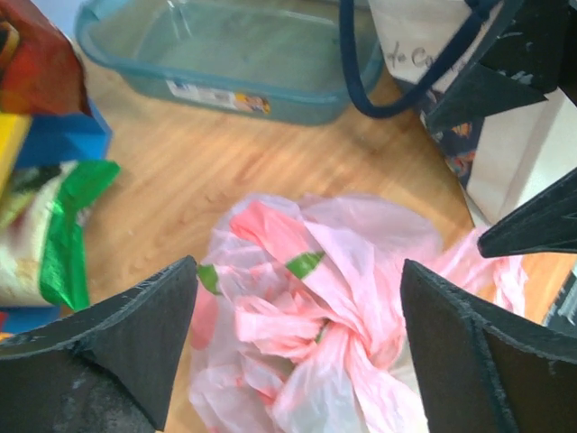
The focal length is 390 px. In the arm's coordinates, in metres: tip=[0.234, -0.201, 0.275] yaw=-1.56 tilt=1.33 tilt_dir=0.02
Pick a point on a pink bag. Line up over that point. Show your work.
Pink bag: pixel (303, 367)
Where the gripper would land: (297, 325)
Offset right in the image ≈ 0.004 m
Offset up in the image ≈ -0.025 m
Image right, in the arm's axes = (cos(yaw), sin(yaw)) = (cos(-1.56), sin(-1.56)) = (0.011, -1.000)
Image up, in the arm's axes = (-sin(yaw), cos(yaw)) = (1.000, 0.011)
Move = offset right × image right + offset up × image up = 0.004 × (0.011, -1.000) + (-0.025) × (1.000, 0.011) = (-0.025, -0.004) m
Target = tip + move = (0.234, -0.201) + (-0.025, -0.004) = (0.209, -0.205) m
Length of the move = √((-0.025)² + (-0.004)²) = 0.025 m
Lined up already (within 0.02 m)? 0.025 ≥ 0.02, so no
